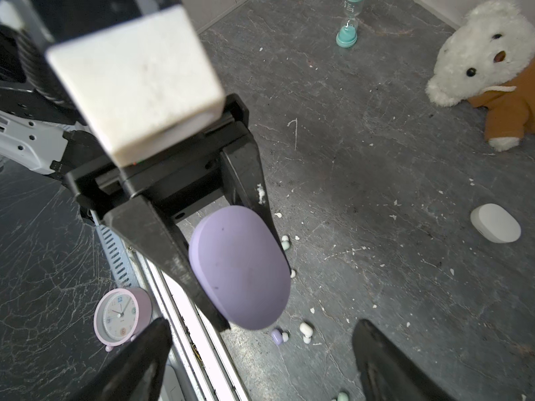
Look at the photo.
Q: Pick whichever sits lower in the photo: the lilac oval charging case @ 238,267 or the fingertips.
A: the fingertips
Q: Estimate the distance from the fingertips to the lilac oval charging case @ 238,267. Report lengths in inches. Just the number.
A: 1.0
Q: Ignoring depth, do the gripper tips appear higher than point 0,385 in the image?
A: yes
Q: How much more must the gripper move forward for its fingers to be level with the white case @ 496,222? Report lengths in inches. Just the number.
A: 8.9
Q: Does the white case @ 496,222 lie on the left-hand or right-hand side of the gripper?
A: right
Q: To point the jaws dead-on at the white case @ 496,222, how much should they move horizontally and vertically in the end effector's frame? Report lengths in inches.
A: 14.1 right, 3.6 down
